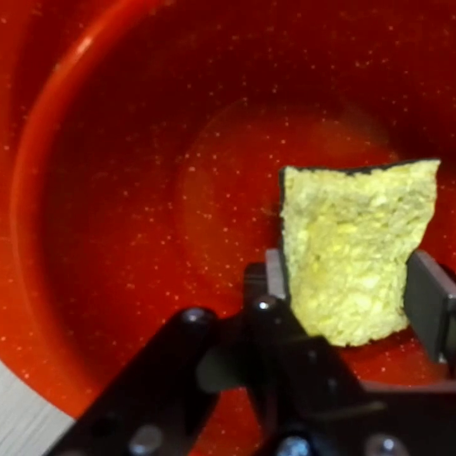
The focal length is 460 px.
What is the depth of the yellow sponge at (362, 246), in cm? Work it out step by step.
Actual span: about 6.2 cm
Edge pixels: (359, 170), (366, 343)
Apparent span = sqrt((366 - 359)^2 + (343 - 170)^2) = 173 px
Distance = focal length * actual span / apparent span = 460 * 6.2 / 173 = 16.5 cm
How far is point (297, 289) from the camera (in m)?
0.157
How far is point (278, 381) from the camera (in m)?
0.099
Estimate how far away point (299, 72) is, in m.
0.158
